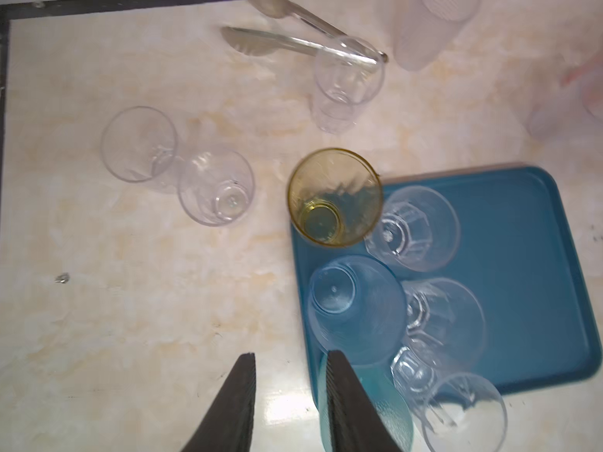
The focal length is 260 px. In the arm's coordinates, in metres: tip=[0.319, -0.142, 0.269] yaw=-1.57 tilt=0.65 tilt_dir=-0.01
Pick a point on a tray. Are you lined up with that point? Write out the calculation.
Tray: pixel (515, 261)
Spot straight below the gripper: (285, 299)
Offset right in the picture ≈ 0.312 m
Offset up in the picture ≈ 0.045 m
Picture right, in the arm's axes = (cos(yaw), sin(yaw)) = (cos(-1.57), sin(-1.57)) = (0.001, -1.000)
Picture up, in the arm's axes = (-sin(yaw), cos(yaw)) = (1.000, 0.001)
Move = offset right · picture right + offset up · picture up = 0.312 · (0.001, -1.000) + 0.045 · (1.000, 0.001) = (0.045, -0.312) m
New position = tip + move = (0.319, -0.142) + (0.045, -0.312) = (0.364, -0.454) m
Length of the move = √(0.045² + (-0.312)²) = 0.315 m
Lined up (within 0.02 m)? 0.315 ≥ 0.02, so no
